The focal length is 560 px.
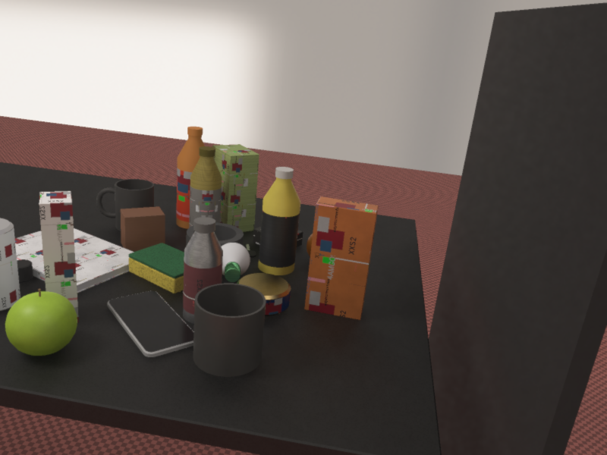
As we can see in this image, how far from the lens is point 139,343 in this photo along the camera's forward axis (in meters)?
0.739

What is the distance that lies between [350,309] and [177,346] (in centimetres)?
27.1

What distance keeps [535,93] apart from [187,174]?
2.123ft

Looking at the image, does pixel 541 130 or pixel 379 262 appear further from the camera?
pixel 379 262

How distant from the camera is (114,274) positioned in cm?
92.4

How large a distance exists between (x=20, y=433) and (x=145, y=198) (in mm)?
1117

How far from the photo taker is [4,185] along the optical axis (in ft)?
4.217

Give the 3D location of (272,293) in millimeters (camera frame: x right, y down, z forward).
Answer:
(-46, 99, 849)

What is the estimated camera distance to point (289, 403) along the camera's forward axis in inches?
26.27

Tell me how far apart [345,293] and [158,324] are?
278 mm

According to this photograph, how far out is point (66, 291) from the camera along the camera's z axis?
2.500 feet

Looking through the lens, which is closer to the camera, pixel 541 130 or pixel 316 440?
pixel 316 440

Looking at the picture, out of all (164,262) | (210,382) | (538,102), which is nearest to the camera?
(210,382)

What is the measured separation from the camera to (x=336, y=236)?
0.829 meters

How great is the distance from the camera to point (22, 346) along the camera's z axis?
676mm

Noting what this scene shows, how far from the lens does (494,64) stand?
109.6cm

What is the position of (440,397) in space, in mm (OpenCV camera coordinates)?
(283, 352, 1160)
